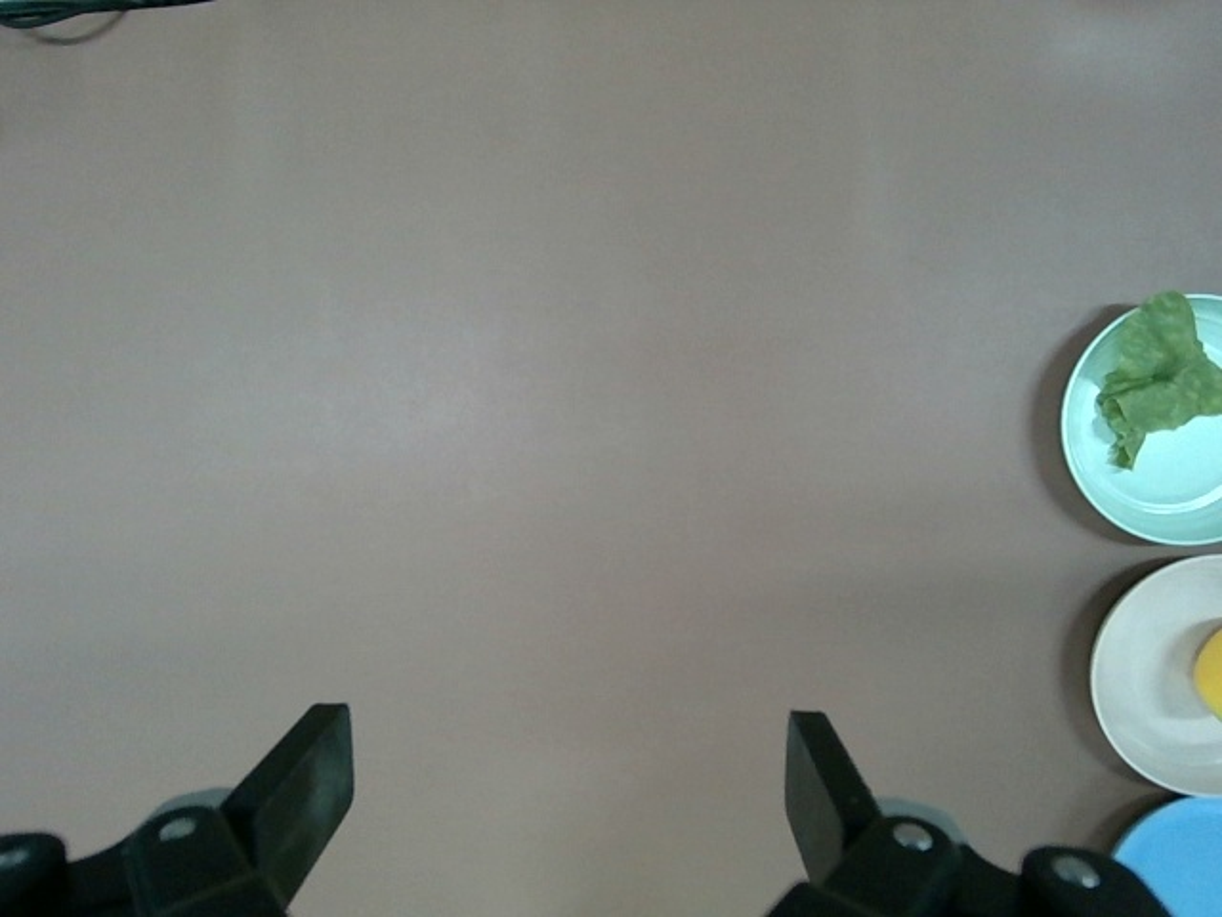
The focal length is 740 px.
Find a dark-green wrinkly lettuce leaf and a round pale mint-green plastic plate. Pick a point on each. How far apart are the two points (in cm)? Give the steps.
Dark-green wrinkly lettuce leaf: at (1165, 383), depth ≈ 58.2 cm
Round pale mint-green plastic plate: at (1165, 501), depth ≈ 59.1 cm
Offset in the image plane ≈ 9.5 cm
Depth offset = 59.1 - 58.2 = 0.9 cm
Straight-line distance = √(offset in the image plane² + depth offset²) = √(9.5² + 0.9²) = 9.5 cm
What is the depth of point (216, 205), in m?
0.613
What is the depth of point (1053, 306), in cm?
59.5
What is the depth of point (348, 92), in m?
0.606
